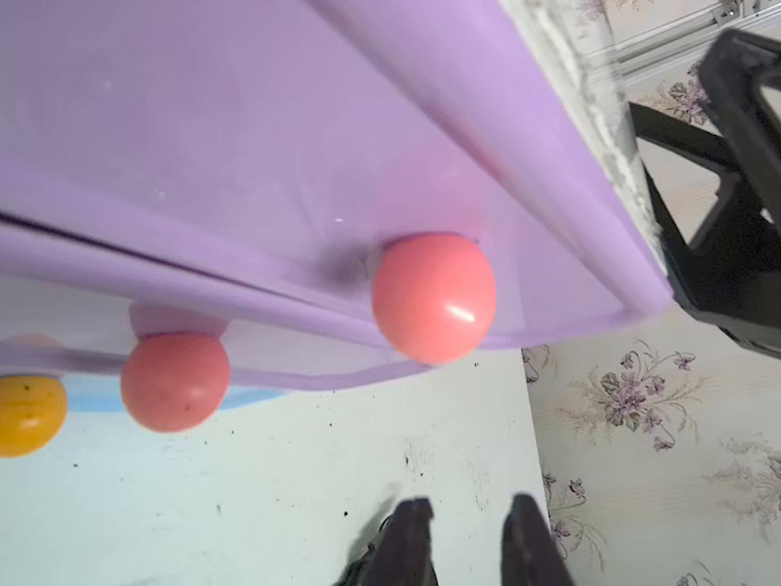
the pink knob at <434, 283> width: 2.2 cm
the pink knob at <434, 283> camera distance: 9.0 cm
